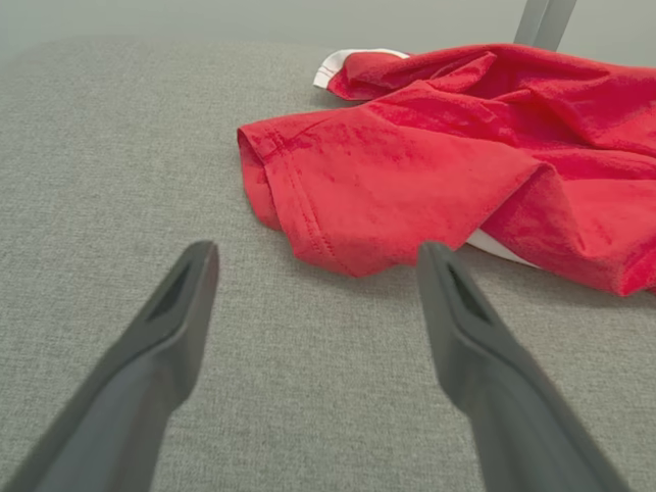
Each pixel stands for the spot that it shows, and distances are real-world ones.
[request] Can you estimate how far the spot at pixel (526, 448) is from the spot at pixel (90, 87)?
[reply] 398 mm or so.
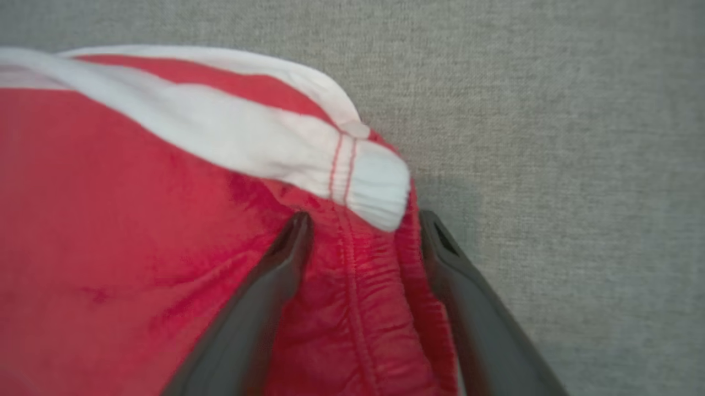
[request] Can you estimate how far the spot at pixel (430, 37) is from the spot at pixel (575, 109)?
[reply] 55 mm or so.
